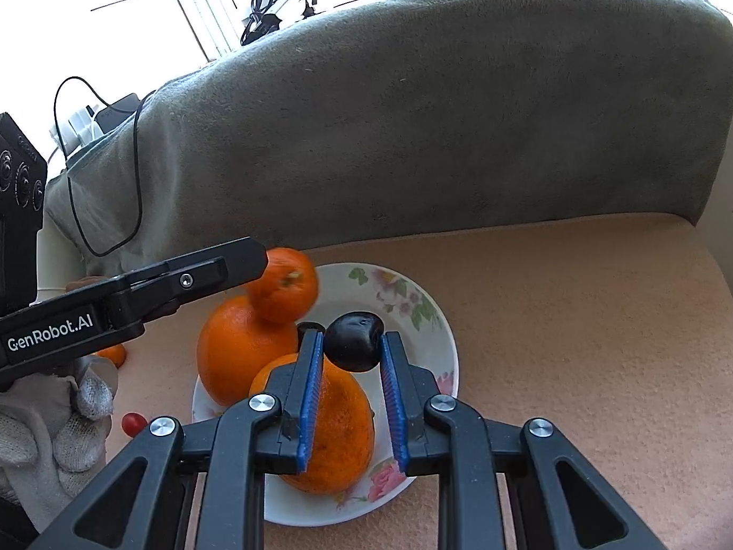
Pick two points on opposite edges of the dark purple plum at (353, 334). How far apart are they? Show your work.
Actual span ~ 2.3 cm
Opposite edges: (349, 372), (356, 311)
Span in the image = sqrt((356 - 349)**2 + (372 - 311)**2) = 61 px
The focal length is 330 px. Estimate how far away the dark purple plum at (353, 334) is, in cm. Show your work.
Depth = focal length * actual span / span in the image = 330 * 2.3 / 61 = 12.4 cm
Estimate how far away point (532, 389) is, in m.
0.153
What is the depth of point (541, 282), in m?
0.193
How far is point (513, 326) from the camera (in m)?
0.183
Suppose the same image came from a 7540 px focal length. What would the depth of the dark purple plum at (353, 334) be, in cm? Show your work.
Depth = focal length * actual span / span in the image = 7540 * 2.3 / 61 = 284.3 cm
